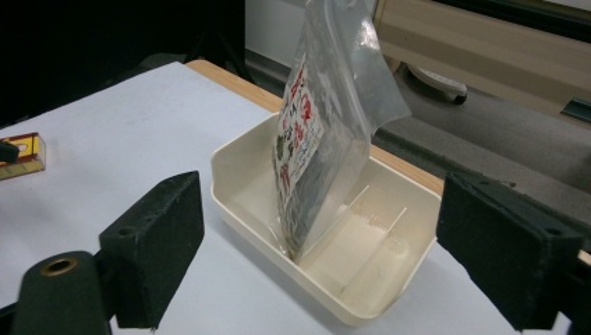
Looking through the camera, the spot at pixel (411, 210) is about 33.4 centimeters away.
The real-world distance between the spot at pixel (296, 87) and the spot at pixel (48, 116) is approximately 45.5 centimeters.
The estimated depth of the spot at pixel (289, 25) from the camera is 152.9 centimeters.
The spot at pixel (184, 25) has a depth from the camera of 161.0 centimeters.
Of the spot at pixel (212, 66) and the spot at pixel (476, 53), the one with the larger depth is the spot at pixel (476, 53).
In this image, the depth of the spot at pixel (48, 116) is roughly 49.2 centimeters.
